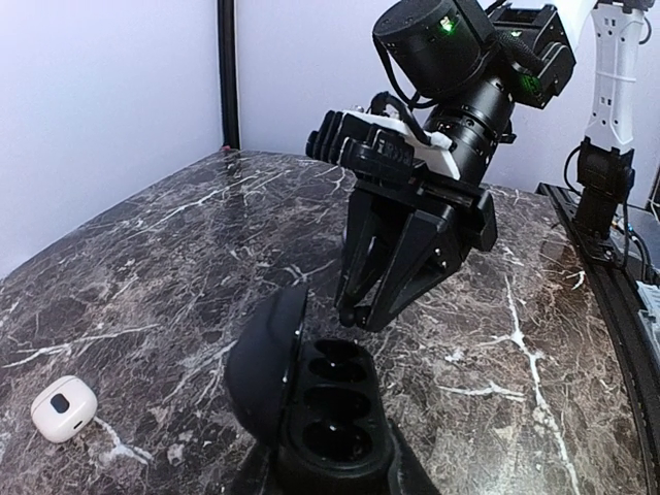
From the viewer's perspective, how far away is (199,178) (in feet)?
2.012

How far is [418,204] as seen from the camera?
20.1 centimetres

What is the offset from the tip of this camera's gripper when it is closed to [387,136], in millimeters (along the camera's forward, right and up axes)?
(60, 27, 104)

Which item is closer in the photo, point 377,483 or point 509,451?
point 377,483

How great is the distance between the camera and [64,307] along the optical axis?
30.2 cm

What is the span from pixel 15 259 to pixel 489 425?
59.3cm

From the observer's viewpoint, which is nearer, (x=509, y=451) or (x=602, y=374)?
(x=509, y=451)

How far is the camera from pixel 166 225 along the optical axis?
1.495ft

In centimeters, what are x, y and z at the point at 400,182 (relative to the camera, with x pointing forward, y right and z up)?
(17.3, 4.0, 3.4)

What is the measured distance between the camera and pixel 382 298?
0.683 ft

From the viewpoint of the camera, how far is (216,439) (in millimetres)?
203

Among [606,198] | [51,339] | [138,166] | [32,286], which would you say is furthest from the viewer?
[138,166]

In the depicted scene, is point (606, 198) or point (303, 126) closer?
point (606, 198)

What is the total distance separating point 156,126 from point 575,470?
767 millimetres

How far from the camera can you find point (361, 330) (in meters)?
0.295

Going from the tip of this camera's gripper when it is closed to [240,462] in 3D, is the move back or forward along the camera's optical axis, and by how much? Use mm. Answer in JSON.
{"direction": "forward", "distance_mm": 98}

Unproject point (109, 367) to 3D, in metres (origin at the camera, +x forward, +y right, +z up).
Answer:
(0.246, -0.176, -0.098)

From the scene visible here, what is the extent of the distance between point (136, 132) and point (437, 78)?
55.9 centimetres

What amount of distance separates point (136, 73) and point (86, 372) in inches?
20.64

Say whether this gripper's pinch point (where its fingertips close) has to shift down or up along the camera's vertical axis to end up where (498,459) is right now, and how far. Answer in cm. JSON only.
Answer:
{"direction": "down", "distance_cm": 8.4}

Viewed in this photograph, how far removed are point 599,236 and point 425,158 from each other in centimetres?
41.8

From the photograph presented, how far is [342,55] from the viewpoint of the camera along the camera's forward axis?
65.7cm

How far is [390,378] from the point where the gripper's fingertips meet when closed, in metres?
0.171

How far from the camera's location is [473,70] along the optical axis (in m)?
0.195

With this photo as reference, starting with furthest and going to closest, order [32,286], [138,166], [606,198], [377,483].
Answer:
[138,166]
[606,198]
[32,286]
[377,483]

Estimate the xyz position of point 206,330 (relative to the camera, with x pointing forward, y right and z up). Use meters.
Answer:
(0.292, -0.100, -0.071)

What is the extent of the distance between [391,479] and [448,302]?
0.930 ft
